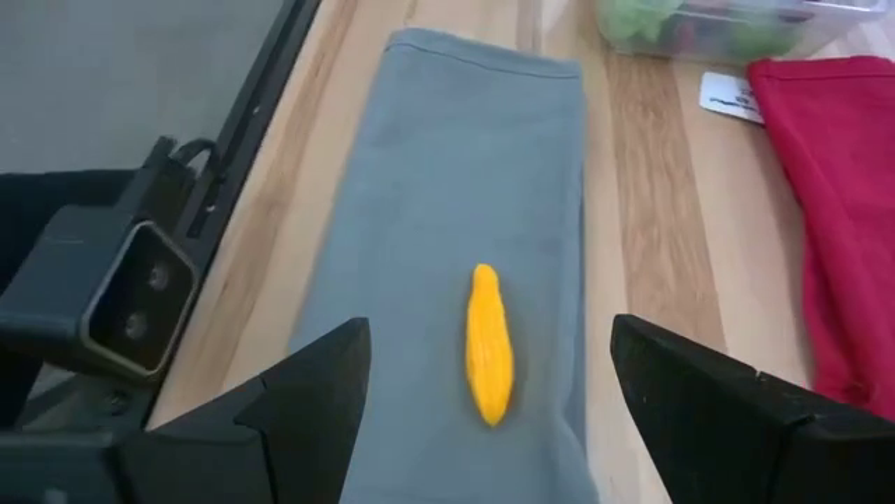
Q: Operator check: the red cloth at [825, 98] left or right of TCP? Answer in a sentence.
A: With the gripper as reference, the red cloth sits to the right.
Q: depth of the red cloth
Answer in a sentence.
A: The z-distance from the camera to the red cloth is 27.4 cm.
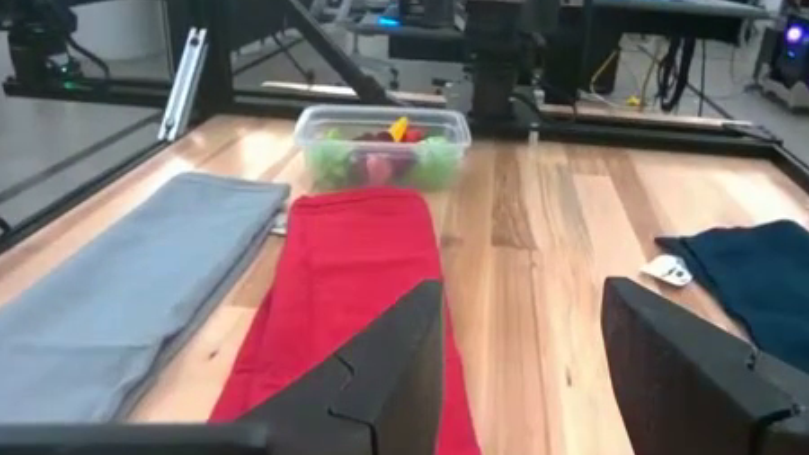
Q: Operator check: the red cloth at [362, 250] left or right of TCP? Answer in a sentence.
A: With the gripper as reference, the red cloth sits to the left.
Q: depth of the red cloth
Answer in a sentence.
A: The z-distance from the camera to the red cloth is 44.8 cm.
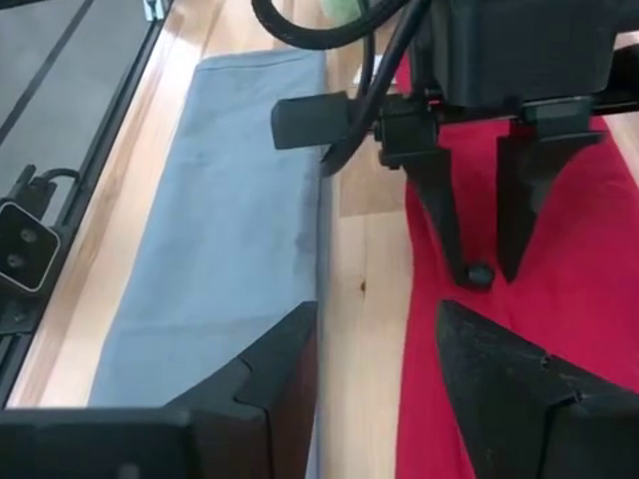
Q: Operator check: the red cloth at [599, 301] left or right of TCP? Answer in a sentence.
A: With the gripper as reference, the red cloth sits to the right.
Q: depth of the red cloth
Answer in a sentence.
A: The z-distance from the camera to the red cloth is 19.8 cm.
